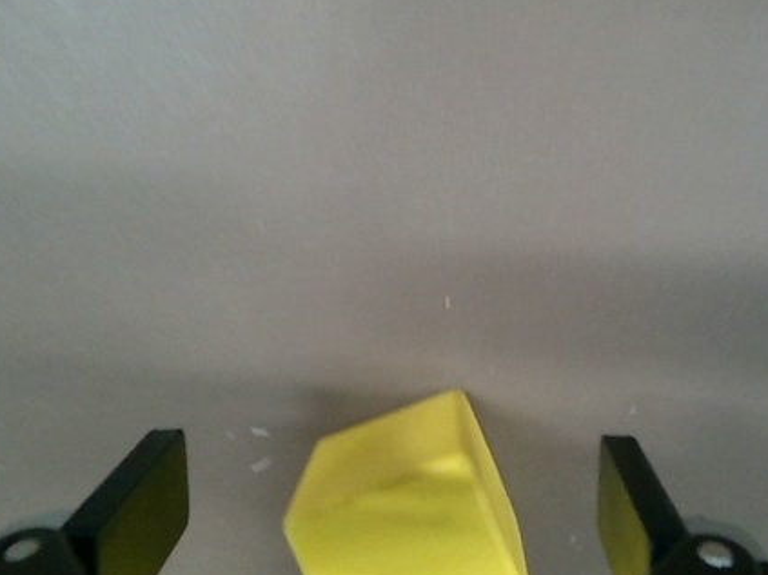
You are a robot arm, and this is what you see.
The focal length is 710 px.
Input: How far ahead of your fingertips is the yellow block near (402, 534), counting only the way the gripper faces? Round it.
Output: about 1 cm
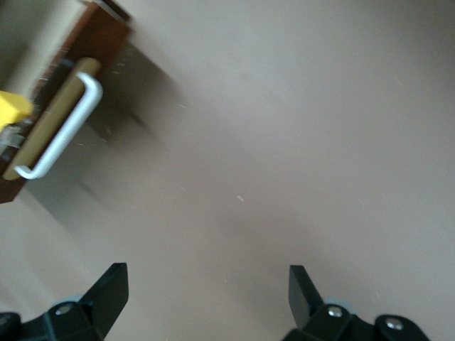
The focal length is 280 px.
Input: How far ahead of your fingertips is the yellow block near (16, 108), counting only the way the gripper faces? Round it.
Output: about 20 cm
